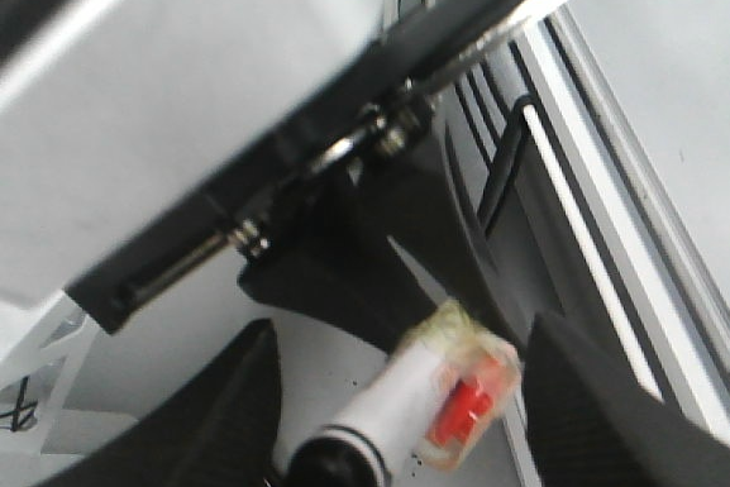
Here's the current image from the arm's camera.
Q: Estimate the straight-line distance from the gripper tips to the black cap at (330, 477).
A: 2.6 centimeters
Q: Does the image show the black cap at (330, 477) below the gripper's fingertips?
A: yes
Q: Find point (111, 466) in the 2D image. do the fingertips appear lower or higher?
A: higher
